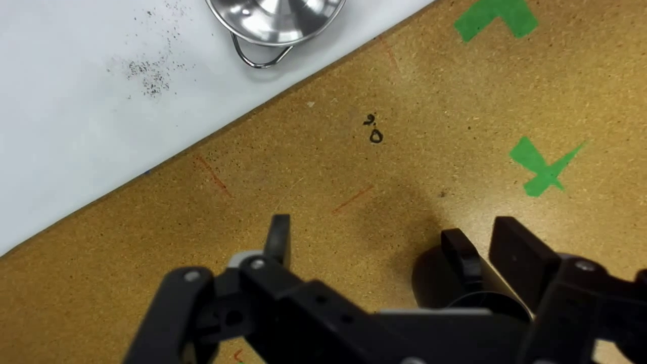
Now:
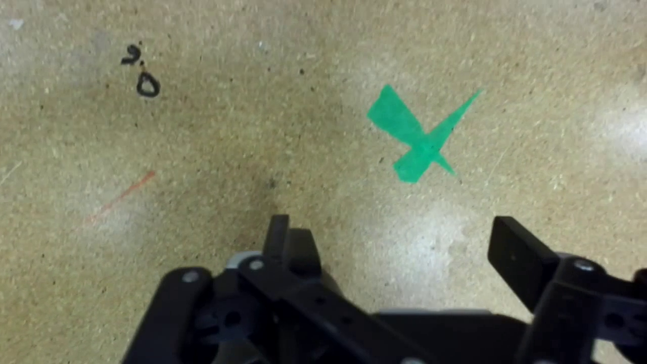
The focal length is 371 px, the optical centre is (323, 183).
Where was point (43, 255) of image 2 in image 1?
[306, 229]
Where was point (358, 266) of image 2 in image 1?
hidden
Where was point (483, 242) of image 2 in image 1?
[583, 238]
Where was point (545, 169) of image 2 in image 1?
[634, 191]
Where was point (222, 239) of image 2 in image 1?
[407, 226]
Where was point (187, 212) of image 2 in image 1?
[388, 209]
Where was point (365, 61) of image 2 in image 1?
[510, 121]
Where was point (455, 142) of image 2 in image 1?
[568, 172]
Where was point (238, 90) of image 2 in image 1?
[428, 139]
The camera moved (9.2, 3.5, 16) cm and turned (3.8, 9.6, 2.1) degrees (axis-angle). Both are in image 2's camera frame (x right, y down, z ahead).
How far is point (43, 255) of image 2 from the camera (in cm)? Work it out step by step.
Same point in image 1: (306, 229)
Lens distortion: small
With the camera's turn undone = (306, 229) rotated by (-3.8, -9.6, -2.1) degrees = (244, 257)
Disparity in x = 244 - 43 = 201 px
Pixels from centre = 244 - 323 = -79 px
Depth = (focal length * move right - pixels from centre * move ahead) / disparity = (371 * 9.2 - (-79) * 16) / 201 = (3413.2 - (-1264)) / 201 = 4677.2 / 201 = 23.3 cm
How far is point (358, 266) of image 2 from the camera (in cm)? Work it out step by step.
Same point in image 1: hidden, so can't triangulate
Depth by eye ≈ 26.5 cm
